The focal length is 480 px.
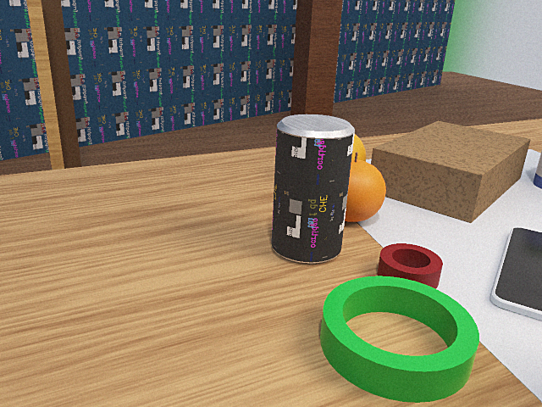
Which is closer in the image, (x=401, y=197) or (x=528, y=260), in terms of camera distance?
(x=528, y=260)

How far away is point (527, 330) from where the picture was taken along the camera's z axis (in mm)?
357

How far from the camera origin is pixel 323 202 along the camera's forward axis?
1.325 ft

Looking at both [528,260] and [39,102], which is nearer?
[528,260]

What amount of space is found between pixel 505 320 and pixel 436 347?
7.0 centimetres

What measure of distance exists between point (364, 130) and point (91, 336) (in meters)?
3.213

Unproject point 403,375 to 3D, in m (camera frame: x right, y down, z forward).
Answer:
(0.077, 0.100, 0.282)

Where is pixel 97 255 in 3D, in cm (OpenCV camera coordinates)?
(-15.5, 4.7, 43.1)

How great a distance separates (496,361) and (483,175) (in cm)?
23.4

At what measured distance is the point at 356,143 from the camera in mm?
573

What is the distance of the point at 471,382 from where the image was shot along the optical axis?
0.307 meters

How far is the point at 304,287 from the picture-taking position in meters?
0.399

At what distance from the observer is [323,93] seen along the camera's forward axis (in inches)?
134.69

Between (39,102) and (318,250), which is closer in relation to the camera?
(318,250)

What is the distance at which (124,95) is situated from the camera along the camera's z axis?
9.412 ft

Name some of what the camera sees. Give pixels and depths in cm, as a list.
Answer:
- can (311, 186): 39.7 cm

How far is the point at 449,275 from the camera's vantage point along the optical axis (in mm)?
424

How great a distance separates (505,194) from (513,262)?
0.200 metres
